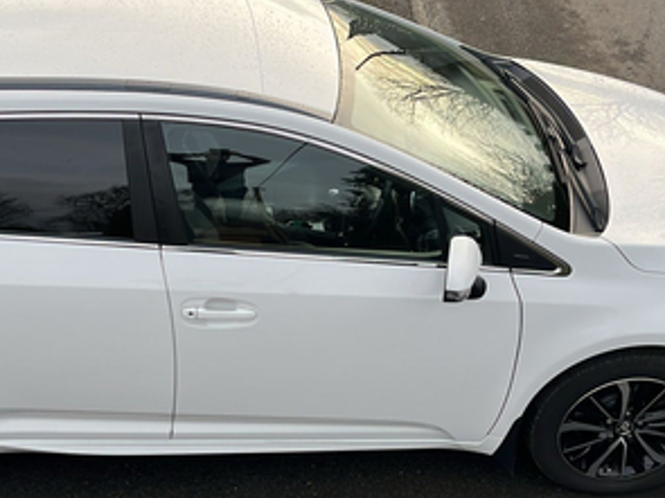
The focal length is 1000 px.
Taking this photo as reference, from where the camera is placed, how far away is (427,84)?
3.80 m

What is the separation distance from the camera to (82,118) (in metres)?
3.09

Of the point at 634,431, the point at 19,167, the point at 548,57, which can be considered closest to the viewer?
the point at 19,167

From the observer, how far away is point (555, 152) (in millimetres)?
3792

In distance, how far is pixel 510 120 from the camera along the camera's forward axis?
3.88 m

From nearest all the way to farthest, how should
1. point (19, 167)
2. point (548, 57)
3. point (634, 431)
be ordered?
point (19, 167)
point (634, 431)
point (548, 57)

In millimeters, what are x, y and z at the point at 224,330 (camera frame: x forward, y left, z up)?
(3211, 349, -260)

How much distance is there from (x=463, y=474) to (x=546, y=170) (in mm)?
1190

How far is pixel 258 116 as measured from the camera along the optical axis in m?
3.10

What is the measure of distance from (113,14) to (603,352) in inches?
81.2

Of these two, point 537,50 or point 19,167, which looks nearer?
point 19,167

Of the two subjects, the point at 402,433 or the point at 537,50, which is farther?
the point at 537,50

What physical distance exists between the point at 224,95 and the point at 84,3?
870 mm

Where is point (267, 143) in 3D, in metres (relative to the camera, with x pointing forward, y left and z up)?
(3.13, 0.21, 0.33)

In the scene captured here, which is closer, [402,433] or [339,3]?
[402,433]

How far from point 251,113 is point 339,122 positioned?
28 cm

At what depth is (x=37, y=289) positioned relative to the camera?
10.1ft

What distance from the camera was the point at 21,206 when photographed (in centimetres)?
313

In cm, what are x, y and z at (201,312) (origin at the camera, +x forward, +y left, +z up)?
(317, 42, -20)

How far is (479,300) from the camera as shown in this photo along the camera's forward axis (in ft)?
10.7

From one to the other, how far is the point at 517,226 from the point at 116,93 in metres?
1.35

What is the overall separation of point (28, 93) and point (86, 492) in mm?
1518

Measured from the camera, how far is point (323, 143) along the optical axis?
3.14 m
